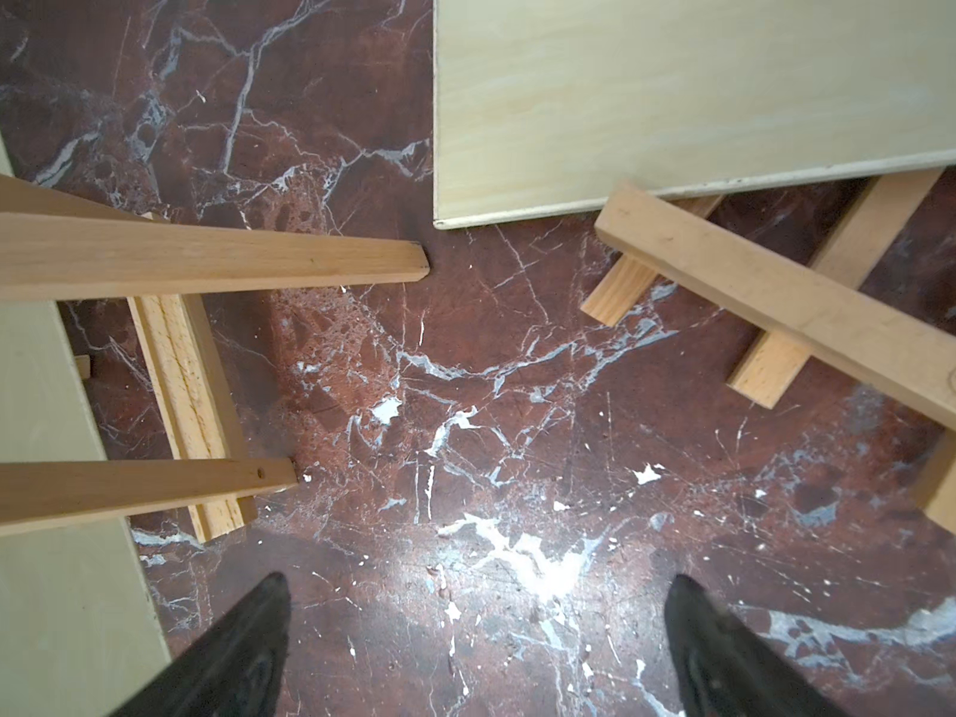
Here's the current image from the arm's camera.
What left/right and up/down correction puts the low easel at (814,323) dead ahead of the jaws (centimeters)? Use a full sentence.

To point right at the low easel at (814,323), I need to shift 12.5 cm to the right and 3.3 cm up.

how far in front of the tool tip is the low easel at (814,323), along the approach
Measure in centimeters. Use a full sentence.

Only counting the approach direction, the low easel at (814,323) is forward of the fingertip plane by 7.8 cm.

